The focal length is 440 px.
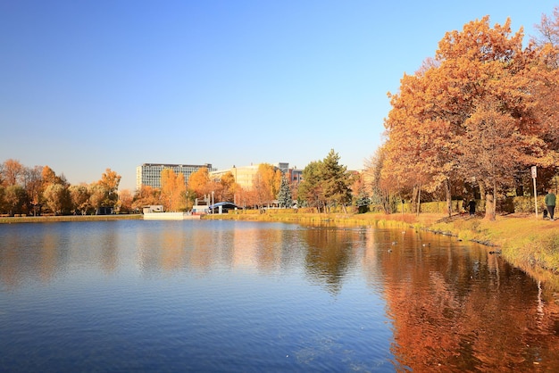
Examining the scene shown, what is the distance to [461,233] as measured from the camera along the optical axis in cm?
3931

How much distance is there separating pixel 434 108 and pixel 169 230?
43132mm

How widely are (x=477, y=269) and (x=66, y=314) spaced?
19.9 m

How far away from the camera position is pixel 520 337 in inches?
488

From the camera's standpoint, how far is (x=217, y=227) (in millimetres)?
75062

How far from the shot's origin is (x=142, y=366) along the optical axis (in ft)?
36.6

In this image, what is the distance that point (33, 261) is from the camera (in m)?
30.6

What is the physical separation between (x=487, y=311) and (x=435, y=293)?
333cm

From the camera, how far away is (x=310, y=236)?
47.8 meters

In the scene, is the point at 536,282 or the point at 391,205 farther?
the point at 391,205

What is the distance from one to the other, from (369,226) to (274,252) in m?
31.9

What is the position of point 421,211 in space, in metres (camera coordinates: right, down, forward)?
(21.62, 3.75, 67.31)

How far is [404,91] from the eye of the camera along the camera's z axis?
1695 inches

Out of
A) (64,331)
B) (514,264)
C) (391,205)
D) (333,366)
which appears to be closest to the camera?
(333,366)

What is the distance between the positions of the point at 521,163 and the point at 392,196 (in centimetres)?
3641

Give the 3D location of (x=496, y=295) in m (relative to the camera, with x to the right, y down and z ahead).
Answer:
(8.70, 4.38, 17.62)

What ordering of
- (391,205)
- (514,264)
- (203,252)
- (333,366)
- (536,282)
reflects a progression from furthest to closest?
1. (391,205)
2. (203,252)
3. (514,264)
4. (536,282)
5. (333,366)

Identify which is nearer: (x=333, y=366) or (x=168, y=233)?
(x=333, y=366)

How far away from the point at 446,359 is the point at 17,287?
63.7 ft

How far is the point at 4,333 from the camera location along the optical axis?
14.0m

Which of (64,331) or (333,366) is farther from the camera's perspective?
(64,331)

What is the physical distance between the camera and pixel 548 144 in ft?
127

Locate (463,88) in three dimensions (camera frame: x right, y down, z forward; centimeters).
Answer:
(1613, -855, 3853)
